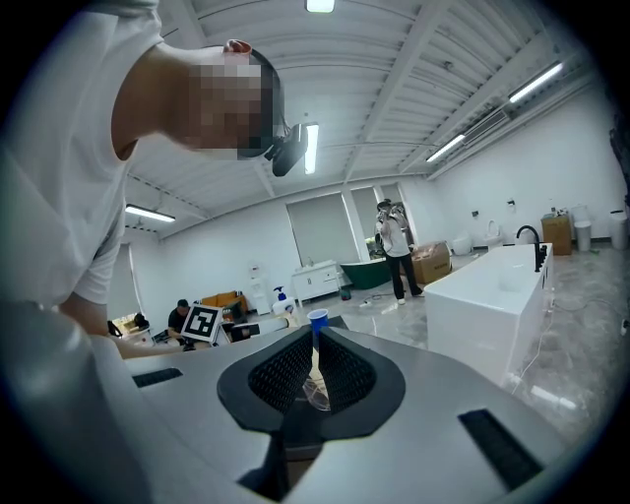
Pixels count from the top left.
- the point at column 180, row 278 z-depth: 3.340 m
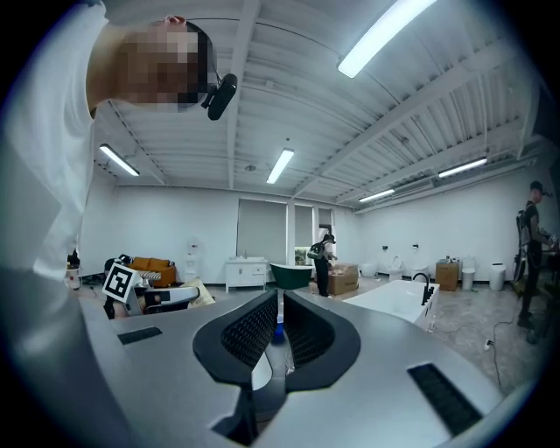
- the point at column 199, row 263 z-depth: 3.106 m
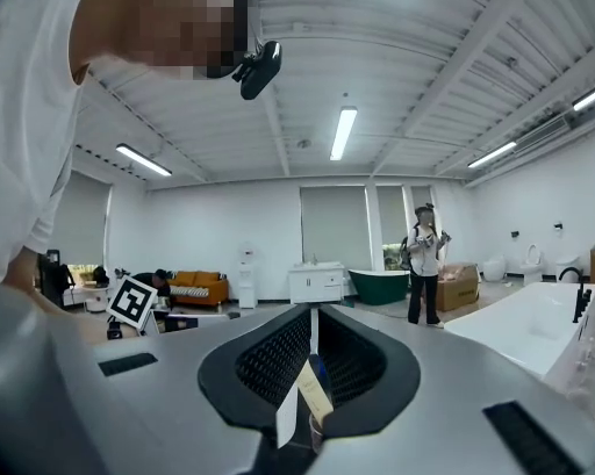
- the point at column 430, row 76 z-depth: 1.121 m
